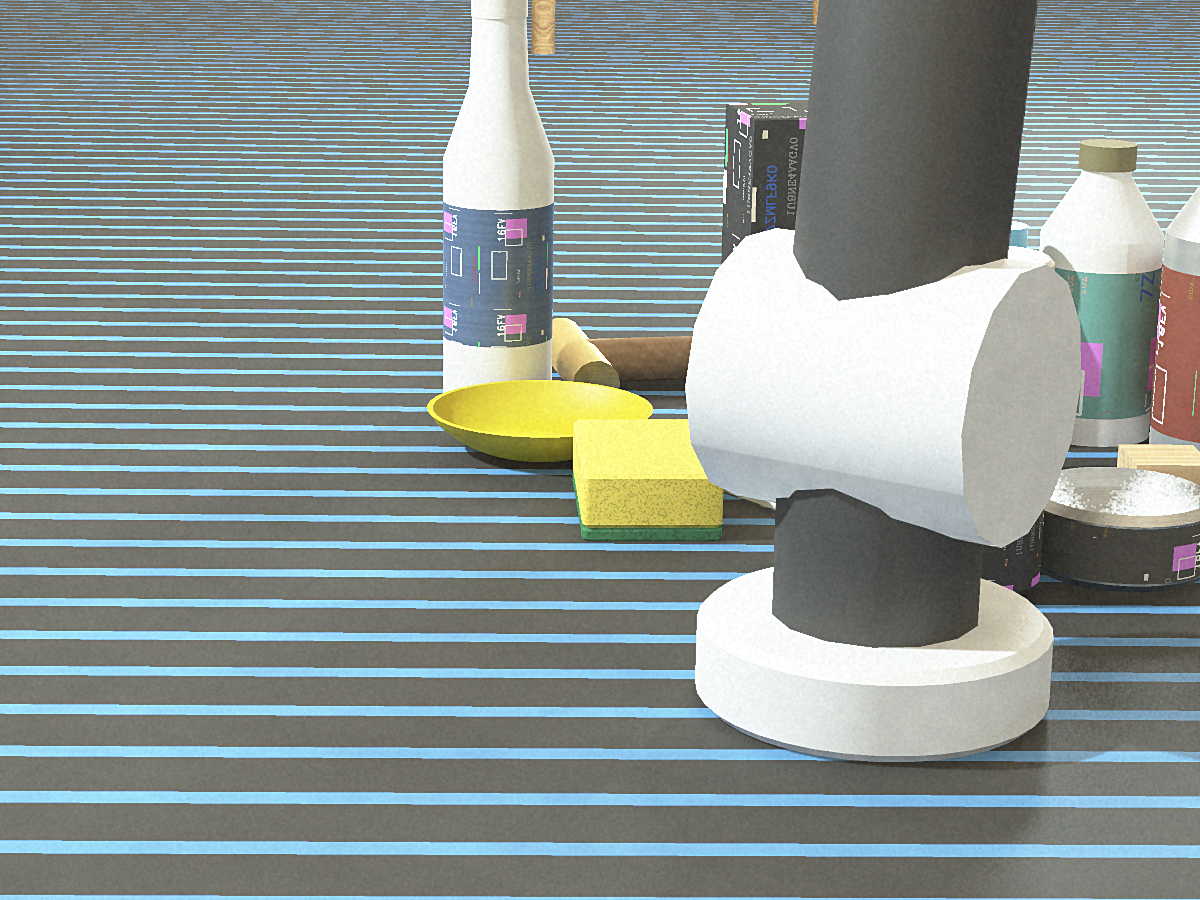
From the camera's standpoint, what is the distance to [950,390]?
860 mm

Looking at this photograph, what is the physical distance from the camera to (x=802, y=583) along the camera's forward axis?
925 mm

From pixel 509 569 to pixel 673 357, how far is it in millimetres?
350

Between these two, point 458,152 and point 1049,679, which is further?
point 458,152

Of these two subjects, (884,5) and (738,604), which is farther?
(738,604)

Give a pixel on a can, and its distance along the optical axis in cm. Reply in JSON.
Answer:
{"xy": [1122, 530], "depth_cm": 108.0}

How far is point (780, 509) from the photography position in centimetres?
93.4

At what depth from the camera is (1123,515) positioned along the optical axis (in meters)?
1.082

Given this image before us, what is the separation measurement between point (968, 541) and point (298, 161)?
1360 millimetres

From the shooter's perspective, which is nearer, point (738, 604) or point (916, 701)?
point (916, 701)

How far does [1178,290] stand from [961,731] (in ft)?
1.448

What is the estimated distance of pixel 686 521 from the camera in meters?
1.148

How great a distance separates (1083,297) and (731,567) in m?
0.300

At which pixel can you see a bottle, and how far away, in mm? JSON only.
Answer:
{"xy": [498, 214], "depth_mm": 1324}

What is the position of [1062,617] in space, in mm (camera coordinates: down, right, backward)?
(71, 196, -1057)

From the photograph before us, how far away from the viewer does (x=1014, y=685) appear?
2.983 feet

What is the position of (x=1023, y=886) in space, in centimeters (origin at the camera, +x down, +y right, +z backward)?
(14.1, 13.7, -80.4)

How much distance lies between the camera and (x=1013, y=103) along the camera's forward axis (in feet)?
2.921

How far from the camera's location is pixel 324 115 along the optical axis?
2.463m
